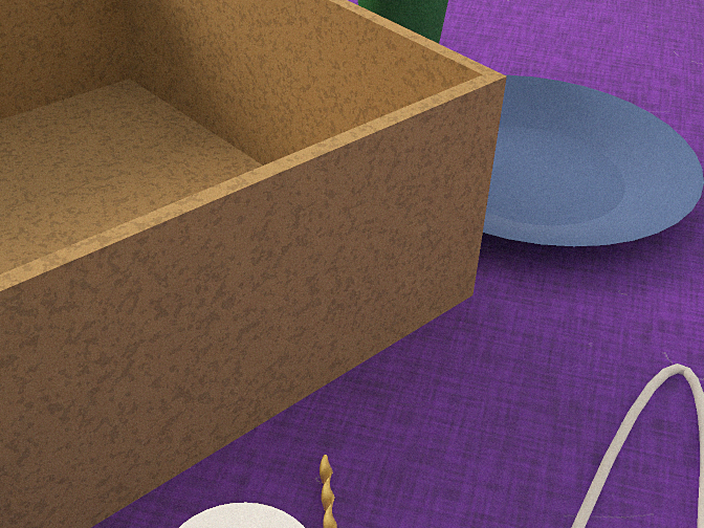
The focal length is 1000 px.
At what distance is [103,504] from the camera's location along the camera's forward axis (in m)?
0.374

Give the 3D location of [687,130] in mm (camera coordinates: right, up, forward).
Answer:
(219, 87, 647)

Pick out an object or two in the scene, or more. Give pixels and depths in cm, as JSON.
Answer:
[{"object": "plate", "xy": [585, 168], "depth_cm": 59.4}]

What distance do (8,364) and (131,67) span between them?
375 millimetres

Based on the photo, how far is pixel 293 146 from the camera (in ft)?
1.802

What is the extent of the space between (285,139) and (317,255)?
0.572 ft

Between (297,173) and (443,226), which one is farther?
(443,226)

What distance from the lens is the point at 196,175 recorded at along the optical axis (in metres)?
0.567

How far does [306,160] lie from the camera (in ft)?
1.186

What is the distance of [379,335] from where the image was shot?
0.454 m

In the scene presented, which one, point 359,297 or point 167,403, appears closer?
point 167,403

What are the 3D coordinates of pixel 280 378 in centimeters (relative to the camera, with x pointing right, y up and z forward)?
(-3.0, -4.7, 41.5)

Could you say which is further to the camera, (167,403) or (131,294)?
(167,403)

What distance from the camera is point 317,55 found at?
1.650ft

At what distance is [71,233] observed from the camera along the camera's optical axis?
1.699ft

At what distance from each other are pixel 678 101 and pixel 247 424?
41.6 centimetres

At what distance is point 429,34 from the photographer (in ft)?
2.116

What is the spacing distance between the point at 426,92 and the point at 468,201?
0.053 metres
